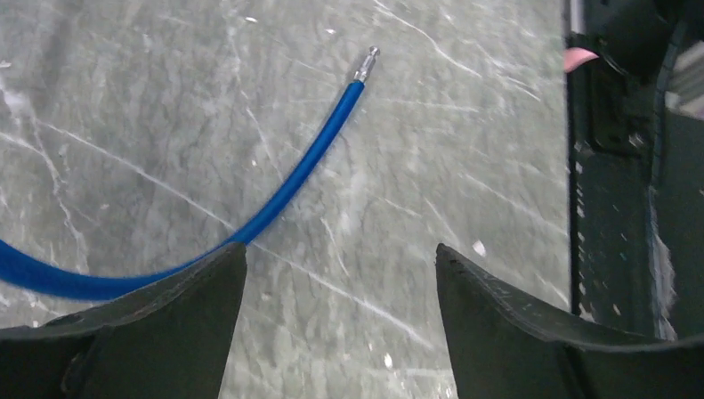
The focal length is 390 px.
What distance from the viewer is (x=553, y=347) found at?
6.0 centimetres

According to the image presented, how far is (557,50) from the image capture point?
0.35m

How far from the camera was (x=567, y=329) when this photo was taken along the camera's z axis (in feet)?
0.23

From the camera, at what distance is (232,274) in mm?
131

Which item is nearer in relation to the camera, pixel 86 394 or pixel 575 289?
pixel 86 394

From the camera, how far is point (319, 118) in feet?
1.01

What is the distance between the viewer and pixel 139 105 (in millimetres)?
296

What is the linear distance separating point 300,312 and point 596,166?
26.9cm

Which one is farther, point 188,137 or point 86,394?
point 188,137

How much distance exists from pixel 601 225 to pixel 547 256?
0.06m

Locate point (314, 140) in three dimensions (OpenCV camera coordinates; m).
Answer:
(-0.029, -0.046, 0.302)

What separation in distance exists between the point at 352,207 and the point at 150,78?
0.19m

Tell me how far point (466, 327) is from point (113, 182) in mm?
271

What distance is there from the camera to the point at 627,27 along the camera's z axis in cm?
31.3

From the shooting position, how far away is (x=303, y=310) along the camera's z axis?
0.871ft

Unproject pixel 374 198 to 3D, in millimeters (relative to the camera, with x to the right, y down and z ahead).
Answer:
(17, -1, 293)

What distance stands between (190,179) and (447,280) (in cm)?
22.1

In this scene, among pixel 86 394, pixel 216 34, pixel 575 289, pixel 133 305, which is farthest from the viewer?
pixel 216 34

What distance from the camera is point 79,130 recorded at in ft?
0.94

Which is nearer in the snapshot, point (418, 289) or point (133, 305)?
point (133, 305)

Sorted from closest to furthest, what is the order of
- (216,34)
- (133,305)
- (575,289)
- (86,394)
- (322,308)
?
(86,394), (133,305), (322,308), (575,289), (216,34)

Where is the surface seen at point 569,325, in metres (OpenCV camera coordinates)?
(0.043, 0.025, 0.074)

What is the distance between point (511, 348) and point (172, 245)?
0.819ft
